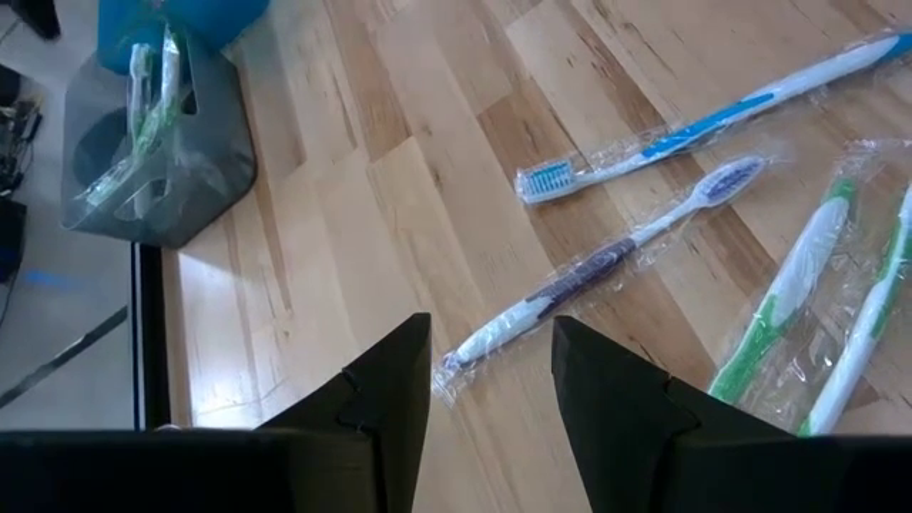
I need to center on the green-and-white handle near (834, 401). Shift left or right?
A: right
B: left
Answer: A
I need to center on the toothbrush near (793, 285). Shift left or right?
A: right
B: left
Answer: A
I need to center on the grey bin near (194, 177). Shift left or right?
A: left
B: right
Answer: A
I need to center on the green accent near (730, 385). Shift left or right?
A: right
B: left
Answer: A
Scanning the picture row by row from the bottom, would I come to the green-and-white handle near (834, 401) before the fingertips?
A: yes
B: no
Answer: A
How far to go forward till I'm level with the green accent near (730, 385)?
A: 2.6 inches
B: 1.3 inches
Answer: A
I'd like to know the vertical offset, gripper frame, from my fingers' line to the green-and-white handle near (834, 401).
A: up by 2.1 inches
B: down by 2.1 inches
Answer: B
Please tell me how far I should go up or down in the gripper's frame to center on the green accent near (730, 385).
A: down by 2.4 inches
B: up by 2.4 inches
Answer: A
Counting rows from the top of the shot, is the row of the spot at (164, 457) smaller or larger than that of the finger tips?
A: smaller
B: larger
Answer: B
